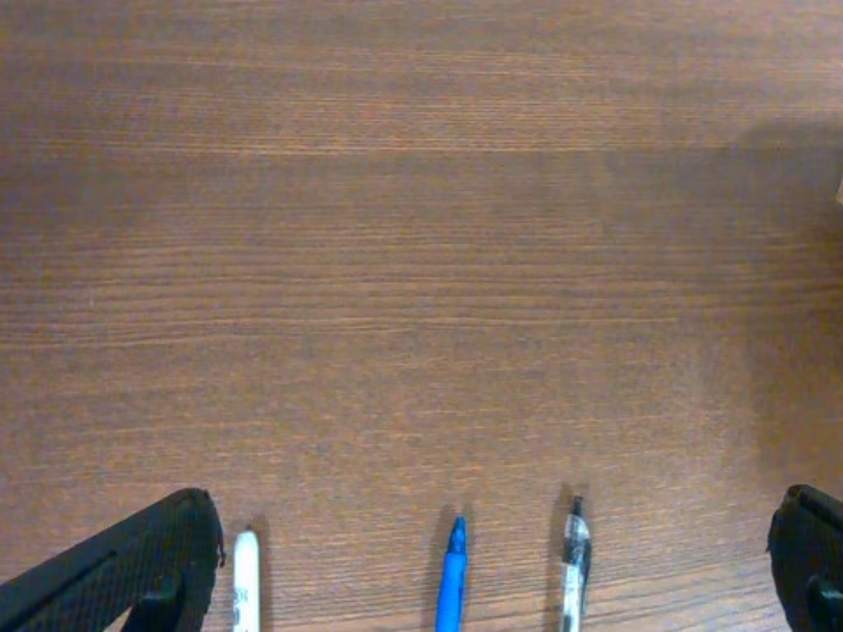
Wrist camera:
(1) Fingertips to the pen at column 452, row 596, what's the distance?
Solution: Approximately 21.0 cm.
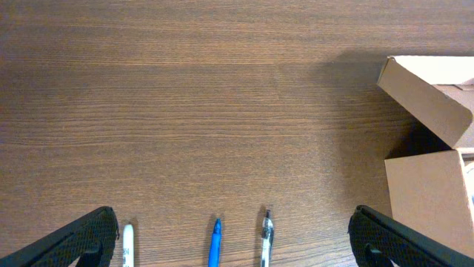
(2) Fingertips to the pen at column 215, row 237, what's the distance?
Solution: Approximately 20.6 cm.
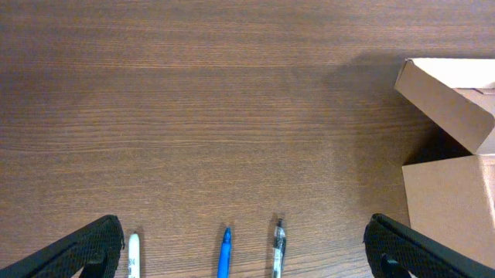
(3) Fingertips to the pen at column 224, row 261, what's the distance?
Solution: Approximately 20.9 cm.
